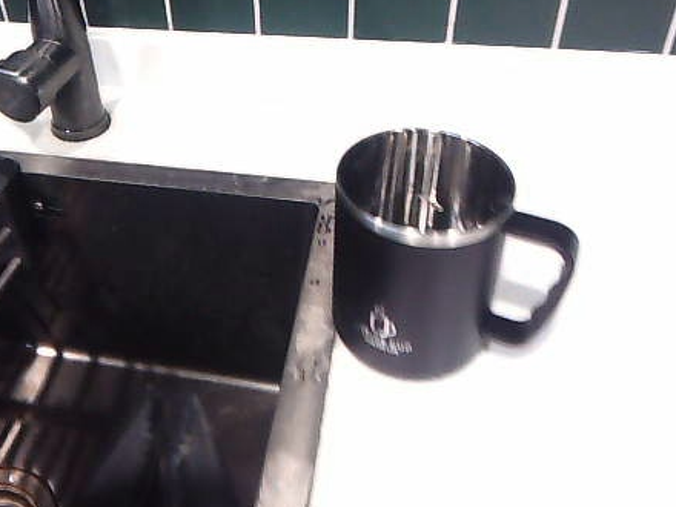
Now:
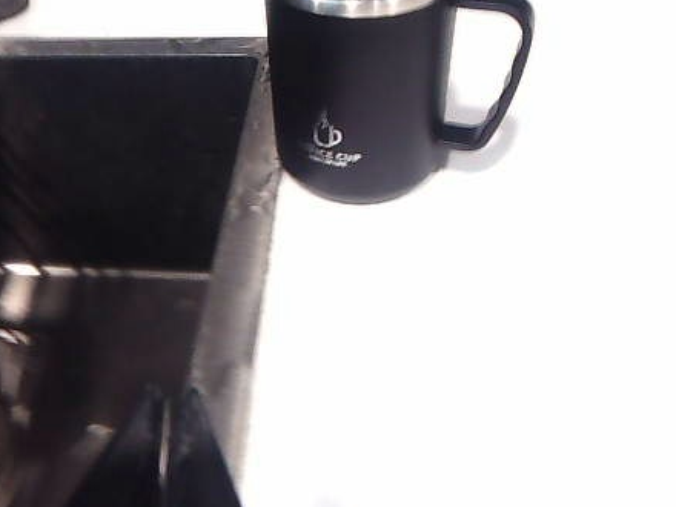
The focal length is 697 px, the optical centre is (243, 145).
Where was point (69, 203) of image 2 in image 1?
[130, 307]
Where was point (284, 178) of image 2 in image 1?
[338, 345]
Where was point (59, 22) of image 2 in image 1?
[138, 147]
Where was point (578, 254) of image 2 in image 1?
[605, 461]
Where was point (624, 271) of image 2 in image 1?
[645, 484]
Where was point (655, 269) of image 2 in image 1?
[673, 485]
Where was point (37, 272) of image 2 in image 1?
[89, 360]
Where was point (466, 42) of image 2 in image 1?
hidden
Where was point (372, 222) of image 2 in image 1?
[417, 402]
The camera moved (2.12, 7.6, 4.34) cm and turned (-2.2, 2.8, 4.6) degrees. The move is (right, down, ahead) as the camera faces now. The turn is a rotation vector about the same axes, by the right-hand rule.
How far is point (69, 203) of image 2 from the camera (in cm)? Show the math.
Same point in image 1: (130, 307)
Lens distortion: small
With the camera's turn undone = (130, 307) rotated by (2.2, -2.8, -4.6) degrees = (108, 290)
Parallax in y = 290 - 203 = 87 px
Pixels from centre = 290 - 145 = 145 px
Depth = (focal length * move down - pixels from centre * move ahead) / parallax = (697 * 7.6 - 145 * 4.34) / 87 = (5297.2 - 629.3) / 87 = 4667.9 / 87 = 53.7 cm
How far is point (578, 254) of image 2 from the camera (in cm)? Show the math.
Same point in image 1: (605, 461)
Lens distortion: small
With the camera's turn undone = (605, 461) rotated by (2.2, -2.8, -4.6) degrees = (580, 395)
Parallax in y = 395 - 254 = 141 px
Pixels from centre = 395 - 145 = 250 px
Depth = (focal length * move down - pixels from centre * move ahead) / parallax = (697 * 7.6 - 250 * 4.34) / 141 = (5297.2 - 1085) / 141 = 4212.2 / 141 = 29.9 cm
